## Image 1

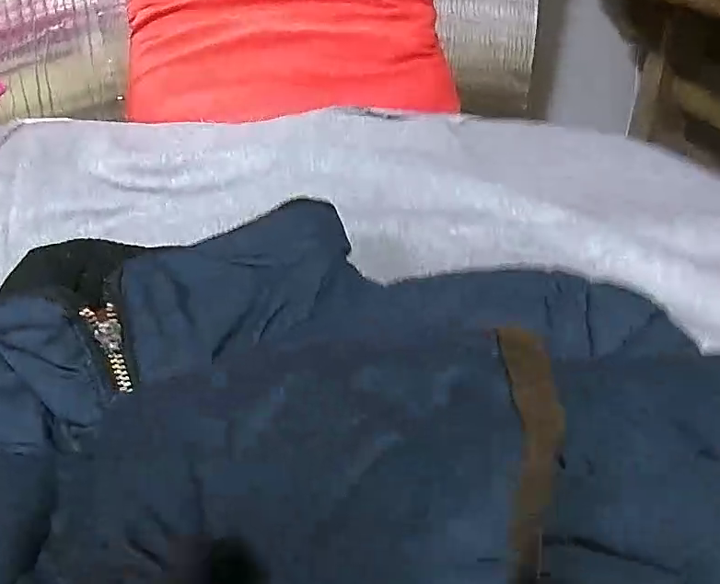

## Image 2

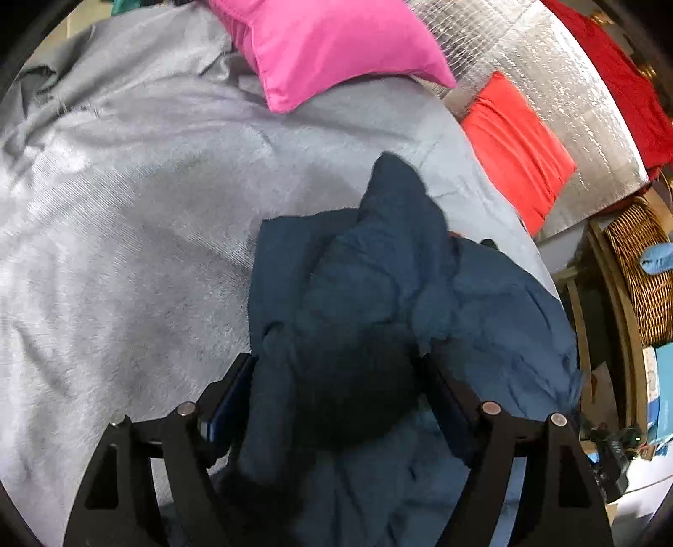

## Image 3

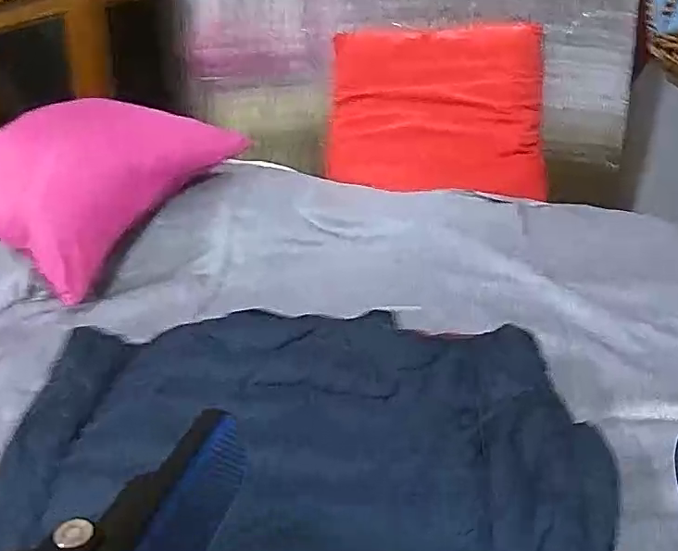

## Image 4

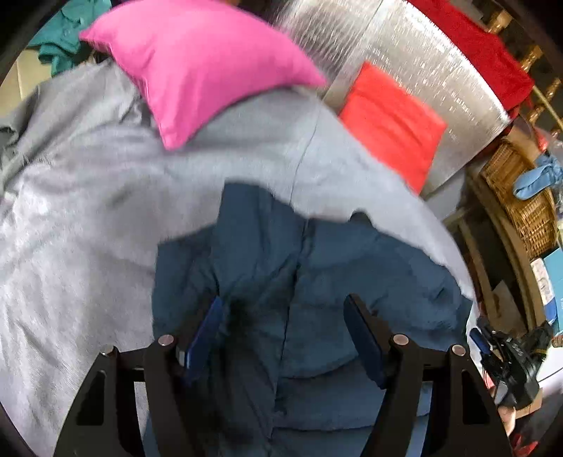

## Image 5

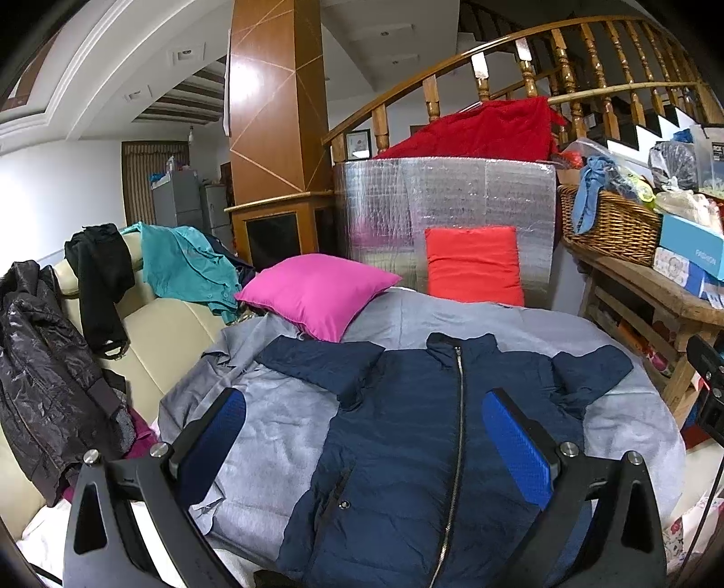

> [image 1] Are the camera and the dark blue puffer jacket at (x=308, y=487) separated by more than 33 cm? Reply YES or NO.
NO
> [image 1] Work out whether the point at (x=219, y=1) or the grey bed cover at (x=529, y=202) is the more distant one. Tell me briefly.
Looks like the point at (x=219, y=1).
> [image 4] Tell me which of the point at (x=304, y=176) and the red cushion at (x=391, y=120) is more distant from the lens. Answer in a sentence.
That would be the red cushion at (x=391, y=120).
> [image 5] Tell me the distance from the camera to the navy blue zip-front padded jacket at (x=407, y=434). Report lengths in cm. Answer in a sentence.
I'd estimate 43.8 cm.
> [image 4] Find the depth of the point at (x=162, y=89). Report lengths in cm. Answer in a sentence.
It's roughly 17.1 cm from the lens.
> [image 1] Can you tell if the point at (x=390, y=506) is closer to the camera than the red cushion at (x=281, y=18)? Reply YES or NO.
YES
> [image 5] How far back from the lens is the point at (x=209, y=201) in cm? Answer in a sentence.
Its depth is about 382.4 cm.
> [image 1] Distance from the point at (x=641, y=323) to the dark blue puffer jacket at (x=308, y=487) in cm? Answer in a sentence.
It comes to 16.6 cm.
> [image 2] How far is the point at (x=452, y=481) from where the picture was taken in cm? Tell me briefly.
Roughly 8.5 cm from the viewpoint.
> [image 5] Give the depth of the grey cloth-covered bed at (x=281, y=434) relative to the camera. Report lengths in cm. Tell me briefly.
Approximately 47.7 cm.
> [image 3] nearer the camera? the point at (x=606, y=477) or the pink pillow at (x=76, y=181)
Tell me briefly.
Closer: the point at (x=606, y=477)
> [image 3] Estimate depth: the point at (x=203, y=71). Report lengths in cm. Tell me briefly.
Maybe 116.6 cm.
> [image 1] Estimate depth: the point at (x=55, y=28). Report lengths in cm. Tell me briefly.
Somewhere near 69.8 cm.
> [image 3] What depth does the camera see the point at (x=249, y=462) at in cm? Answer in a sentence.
That's 37.7 cm.
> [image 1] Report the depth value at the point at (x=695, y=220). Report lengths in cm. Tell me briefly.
Looks like 42.0 cm.
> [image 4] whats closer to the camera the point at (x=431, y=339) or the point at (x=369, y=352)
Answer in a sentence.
The point at (x=369, y=352) is the nearer one.
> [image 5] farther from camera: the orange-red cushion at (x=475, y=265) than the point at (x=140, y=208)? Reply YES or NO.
NO
